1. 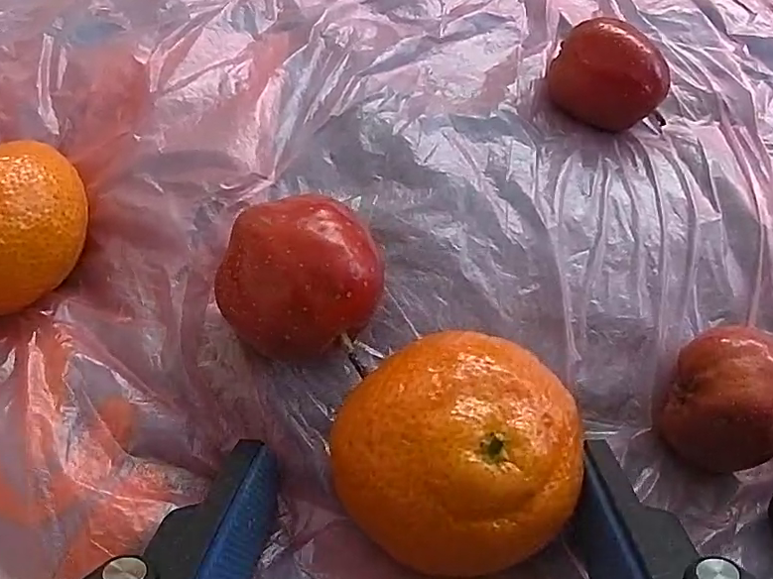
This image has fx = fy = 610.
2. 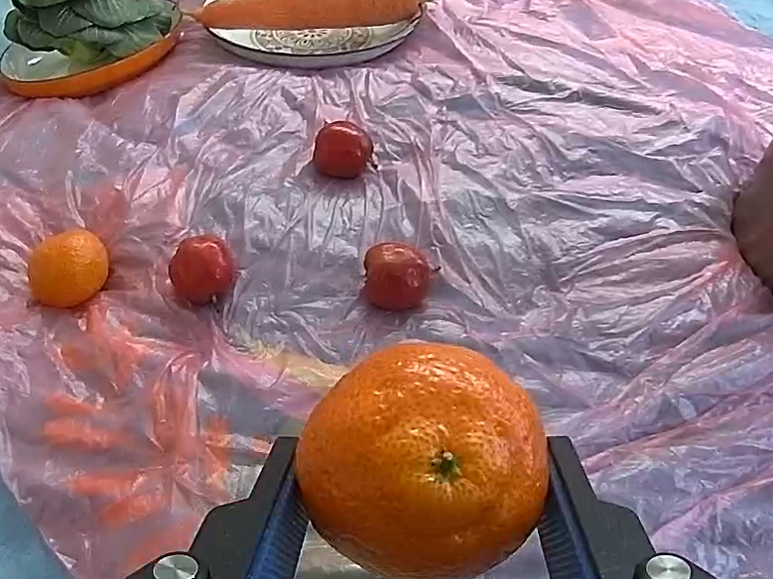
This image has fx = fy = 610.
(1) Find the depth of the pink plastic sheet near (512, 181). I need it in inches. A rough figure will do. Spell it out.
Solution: fourteen inches
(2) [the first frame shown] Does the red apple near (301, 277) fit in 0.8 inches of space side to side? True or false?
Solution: false
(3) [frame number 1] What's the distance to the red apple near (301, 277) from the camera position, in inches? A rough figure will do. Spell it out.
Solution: four inches
